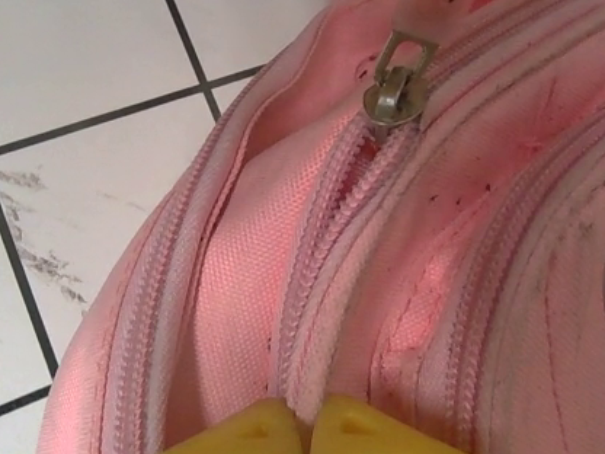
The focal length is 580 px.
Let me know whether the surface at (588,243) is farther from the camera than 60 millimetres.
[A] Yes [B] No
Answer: [A]
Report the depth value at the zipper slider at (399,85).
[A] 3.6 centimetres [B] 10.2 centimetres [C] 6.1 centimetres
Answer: [B]
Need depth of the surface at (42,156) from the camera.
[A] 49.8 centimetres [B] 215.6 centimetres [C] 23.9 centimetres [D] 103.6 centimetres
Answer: [C]
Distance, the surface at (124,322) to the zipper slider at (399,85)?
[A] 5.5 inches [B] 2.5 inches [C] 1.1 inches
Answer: [B]
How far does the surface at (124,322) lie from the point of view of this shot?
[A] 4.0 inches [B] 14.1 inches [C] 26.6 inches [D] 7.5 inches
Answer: [A]
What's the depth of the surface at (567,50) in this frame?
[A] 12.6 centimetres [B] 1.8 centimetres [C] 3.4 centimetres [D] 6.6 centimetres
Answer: [A]
